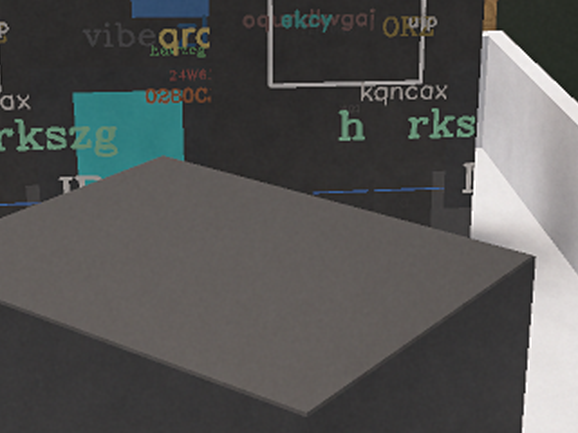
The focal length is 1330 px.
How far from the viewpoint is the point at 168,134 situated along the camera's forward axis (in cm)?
61.1

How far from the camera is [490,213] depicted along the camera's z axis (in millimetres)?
723

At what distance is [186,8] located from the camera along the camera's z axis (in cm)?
59.0

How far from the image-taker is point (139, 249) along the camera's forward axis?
1.534ft

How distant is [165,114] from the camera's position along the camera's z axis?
60.7 centimetres

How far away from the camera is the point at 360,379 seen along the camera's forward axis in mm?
381

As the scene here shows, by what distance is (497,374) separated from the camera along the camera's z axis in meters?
0.46

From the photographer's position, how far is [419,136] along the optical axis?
62.5cm

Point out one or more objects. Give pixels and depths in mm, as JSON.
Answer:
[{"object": "box", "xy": [143, 35], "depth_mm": 592}]
